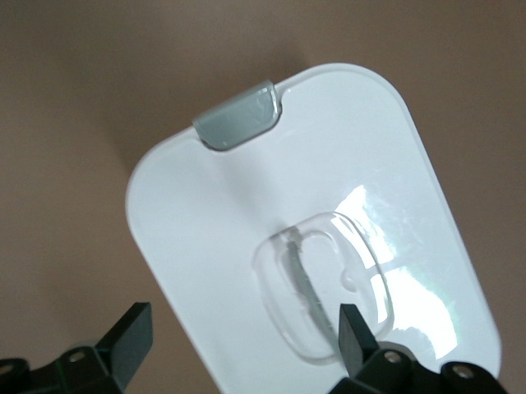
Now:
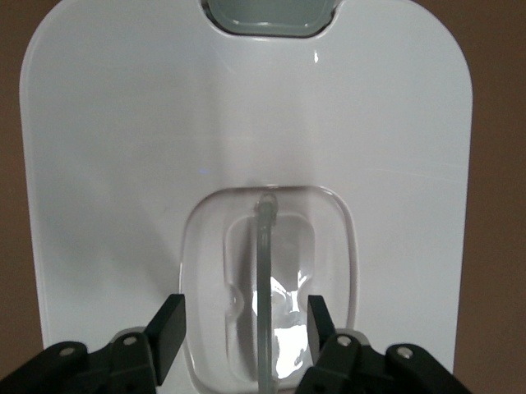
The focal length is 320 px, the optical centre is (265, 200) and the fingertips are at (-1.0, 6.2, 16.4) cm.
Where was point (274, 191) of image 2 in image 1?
[295, 226]
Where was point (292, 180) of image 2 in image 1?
[303, 215]
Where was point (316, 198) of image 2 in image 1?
[323, 218]
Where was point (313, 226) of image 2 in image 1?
[330, 235]
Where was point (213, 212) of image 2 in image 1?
[265, 254]
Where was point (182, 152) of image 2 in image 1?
[232, 229]
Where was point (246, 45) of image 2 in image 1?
[239, 152]
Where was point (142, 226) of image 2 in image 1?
[229, 280]
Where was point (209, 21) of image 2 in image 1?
[211, 150]
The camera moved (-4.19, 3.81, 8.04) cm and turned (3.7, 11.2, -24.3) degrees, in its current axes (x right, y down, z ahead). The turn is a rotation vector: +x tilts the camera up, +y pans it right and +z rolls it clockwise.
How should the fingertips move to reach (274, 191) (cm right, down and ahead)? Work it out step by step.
Match in image 1: (295, 226)
Lens distortion: small
Corrected for the turn = (295, 226) rotated by (-3.7, -11.2, 24.3) degrees = (216, 244)
Parallax in x = 216 − 274 = -58 px
Pixels from centre = 216 − 265 = -49 px
Depth = (focal length × move right − pixels from centre × move ahead) ÷ parallax = (320 × (-4.19) − (-49) × 8.04) ÷ (-58) = (-1340.8 − (-393.96)) ÷ (-58) = -946.84 ÷ (-58) = 16.3 cm
Right of the camera = (x − centre x) × depth ÷ focal length = (274 − 265) × 16.3 ÷ 320 = 0.5 cm
Down from the camera = (y − centre y) × depth ÷ focal length = (191 − 200) × 16.3 ÷ 320 = -0.5 cm
Offset = (right, down, depth) − fingertips = (0.5, -0.5, 16.3) − (-1.0, 6.2, 16.4) = (1.5, -6.7, -0.1) cm
Between the fingers? no
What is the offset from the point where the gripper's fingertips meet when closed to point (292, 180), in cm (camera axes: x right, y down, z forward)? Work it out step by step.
Match in image 1: (303, 215)
Lens distortion: small
Corrected for the turn = (303, 215) rotated by (-3.7, -11.2, 24.3) degrees = (228, 236)
Parallax in x = 228 − 292 = -64 px
Pixels from centre = 228 − 265 = -37 px
Depth = (focal length × move right − pixels from centre × move ahead) ÷ parallax = (320 × (-4.19) − (-37) × 8.04) ÷ (-64) = (-1340.8 − (-297.48)) ÷ (-64) = -1043.32 ÷ (-64) = 16.3 cm
Right of the camera = (x − centre x) × depth ÷ focal length = (292 − 265) × 16.3 ÷ 320 = 1.4 cm
Down from the camera = (y − centre y) × depth ÷ focal length = (180 − 200) × 16.3 ÷ 320 = -1.0 cm
Offset = (right, down, depth) − fingertips = (1.4, -1.0, 16.3) − (-1.0, 6.2, 16.4) = (2.4, -7.2, -0.1) cm
Between the fingers? no
